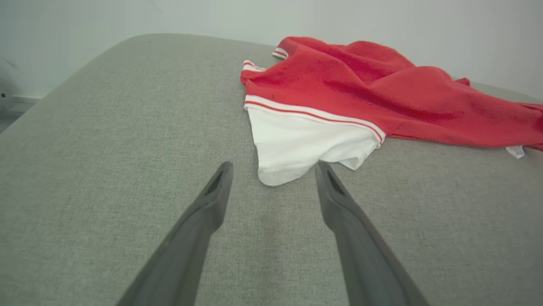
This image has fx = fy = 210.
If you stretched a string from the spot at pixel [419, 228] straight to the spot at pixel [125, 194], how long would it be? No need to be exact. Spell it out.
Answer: twenty-five centimetres
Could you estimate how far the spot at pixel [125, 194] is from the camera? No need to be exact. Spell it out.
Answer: sixteen centimetres
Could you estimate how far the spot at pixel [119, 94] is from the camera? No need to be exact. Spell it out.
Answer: twenty-four centimetres
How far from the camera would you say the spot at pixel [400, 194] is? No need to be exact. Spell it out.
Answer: nineteen centimetres
